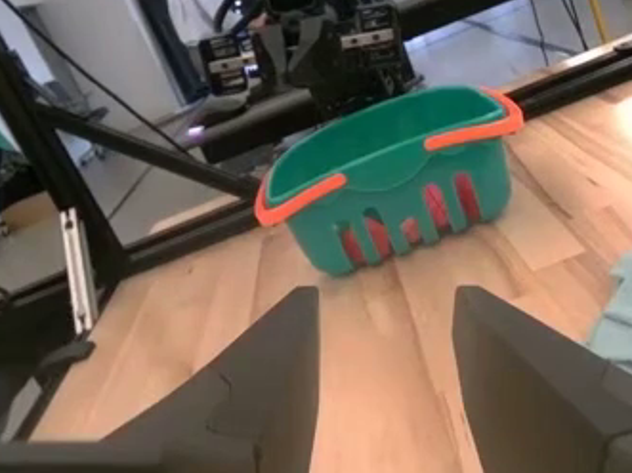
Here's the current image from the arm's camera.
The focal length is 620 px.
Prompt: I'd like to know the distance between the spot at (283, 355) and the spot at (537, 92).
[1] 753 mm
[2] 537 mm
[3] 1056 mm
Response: [1]

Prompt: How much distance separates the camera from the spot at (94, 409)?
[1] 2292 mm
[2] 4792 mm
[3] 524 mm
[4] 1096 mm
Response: [3]

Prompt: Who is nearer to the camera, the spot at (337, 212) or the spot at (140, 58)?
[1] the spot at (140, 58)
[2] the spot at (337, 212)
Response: [2]

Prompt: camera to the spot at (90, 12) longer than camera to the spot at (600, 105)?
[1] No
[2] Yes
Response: [2]

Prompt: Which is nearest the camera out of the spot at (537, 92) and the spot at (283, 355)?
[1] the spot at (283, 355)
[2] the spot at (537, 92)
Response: [1]

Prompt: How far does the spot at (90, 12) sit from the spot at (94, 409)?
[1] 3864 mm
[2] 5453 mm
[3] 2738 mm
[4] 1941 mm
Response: [2]

